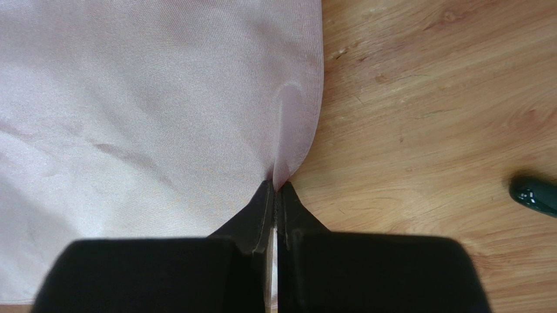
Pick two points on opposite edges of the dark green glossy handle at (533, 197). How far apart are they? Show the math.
Physical size ≈ 1.4 cm
Endpoints: (530, 208), (540, 180)
Apparent size = √((540 - 530)² + (208 - 180)²) = 30 px
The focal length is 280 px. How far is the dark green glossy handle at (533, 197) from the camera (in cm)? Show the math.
Distance = focal length · physical size / apparent size = 280 · 1.4 / 30 = 13.1 cm
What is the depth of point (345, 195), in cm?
15.1
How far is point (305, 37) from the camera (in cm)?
10.8
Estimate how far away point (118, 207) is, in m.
0.18
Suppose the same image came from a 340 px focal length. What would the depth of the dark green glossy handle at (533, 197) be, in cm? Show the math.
Distance = focal length · physical size / apparent size = 340 · 1.4 / 30 = 15.9 cm
